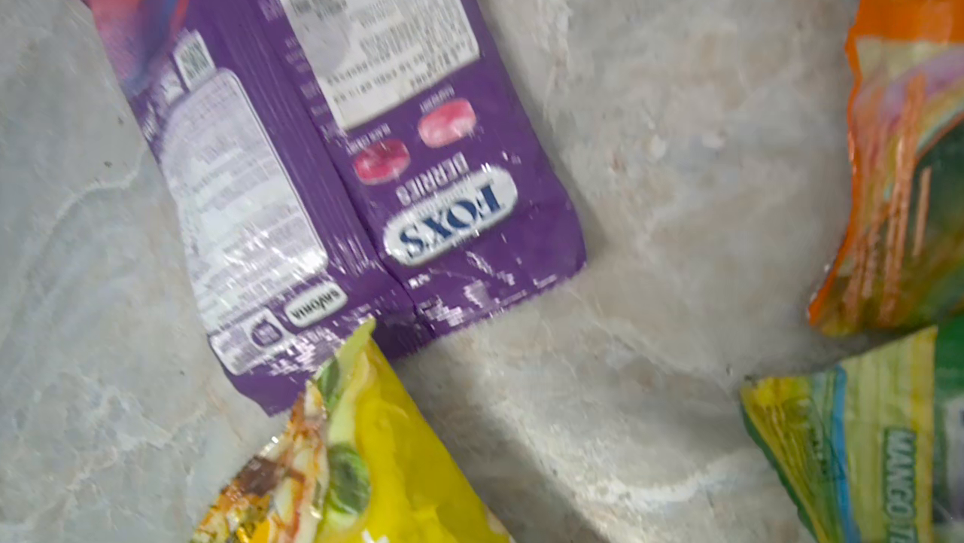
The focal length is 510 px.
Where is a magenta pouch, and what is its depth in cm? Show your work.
Position in the image: (366, 191)
Endpoints: (160, 163), (482, 18)
Apparent span = sqrt((482 - 160)^2 + (163 - 18)^2) = 353 px
Real span: about 11.7 cm
Distance from the camera = focal length * real span / apparent span = 510 * 11.7 / 353 = 16.9 cm
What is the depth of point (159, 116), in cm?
16.7
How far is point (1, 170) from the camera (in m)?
0.22
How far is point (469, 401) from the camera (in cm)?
17.3
